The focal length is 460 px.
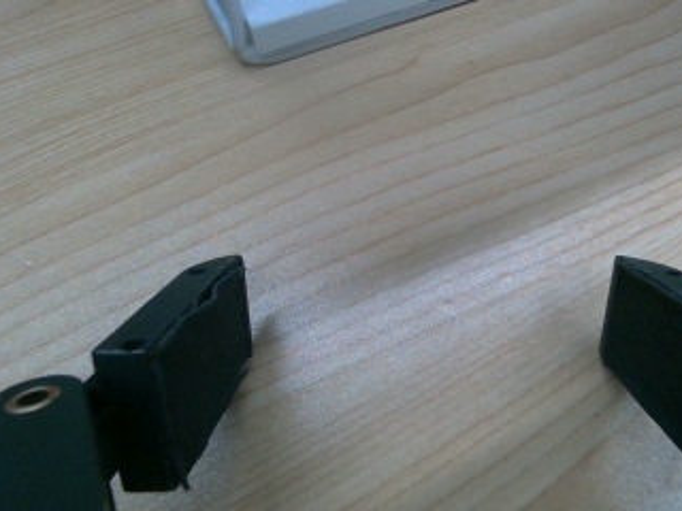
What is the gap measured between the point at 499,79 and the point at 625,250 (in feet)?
0.22

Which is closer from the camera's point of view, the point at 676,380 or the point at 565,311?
the point at 676,380

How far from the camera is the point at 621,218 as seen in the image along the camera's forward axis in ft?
0.38

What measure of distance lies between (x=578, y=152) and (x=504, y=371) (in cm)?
6.9

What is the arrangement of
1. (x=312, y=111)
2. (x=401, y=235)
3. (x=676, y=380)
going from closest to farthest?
(x=676, y=380) < (x=401, y=235) < (x=312, y=111)

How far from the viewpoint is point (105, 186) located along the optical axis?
0.13 m

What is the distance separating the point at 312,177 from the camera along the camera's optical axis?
12.8cm

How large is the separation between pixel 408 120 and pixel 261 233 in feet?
0.18

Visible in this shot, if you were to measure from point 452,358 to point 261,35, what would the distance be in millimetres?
107

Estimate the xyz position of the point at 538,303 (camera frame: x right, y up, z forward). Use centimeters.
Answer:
(4.7, -1.1, 10.6)

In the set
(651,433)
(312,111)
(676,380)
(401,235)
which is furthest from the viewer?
(312,111)

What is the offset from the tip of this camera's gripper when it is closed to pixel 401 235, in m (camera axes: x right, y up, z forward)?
(-0.004, 0.013, 0.005)

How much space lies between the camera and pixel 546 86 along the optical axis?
0.14 metres

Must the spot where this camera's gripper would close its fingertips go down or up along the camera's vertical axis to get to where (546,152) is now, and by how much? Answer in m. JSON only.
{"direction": "up", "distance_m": 0.037}

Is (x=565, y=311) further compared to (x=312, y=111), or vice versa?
(x=312, y=111)

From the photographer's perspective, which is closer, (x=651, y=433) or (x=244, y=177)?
(x=651, y=433)

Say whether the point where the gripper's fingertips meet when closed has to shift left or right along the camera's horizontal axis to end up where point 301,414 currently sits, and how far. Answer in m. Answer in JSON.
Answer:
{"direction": "left", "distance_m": 0.027}

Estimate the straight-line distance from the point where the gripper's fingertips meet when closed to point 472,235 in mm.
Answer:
20

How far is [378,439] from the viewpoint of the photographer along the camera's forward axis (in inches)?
3.75

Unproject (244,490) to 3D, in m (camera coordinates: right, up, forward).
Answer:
(-0.019, -0.047, 0.093)

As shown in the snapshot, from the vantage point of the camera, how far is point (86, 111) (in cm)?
14.6

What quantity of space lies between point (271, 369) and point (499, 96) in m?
0.10

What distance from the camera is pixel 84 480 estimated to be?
4.9 centimetres

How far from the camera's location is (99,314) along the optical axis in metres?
0.11

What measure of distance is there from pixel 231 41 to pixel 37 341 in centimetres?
10.2

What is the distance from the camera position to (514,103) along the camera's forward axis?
136mm

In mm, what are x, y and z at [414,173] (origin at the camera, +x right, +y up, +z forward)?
(20, 23, 126)
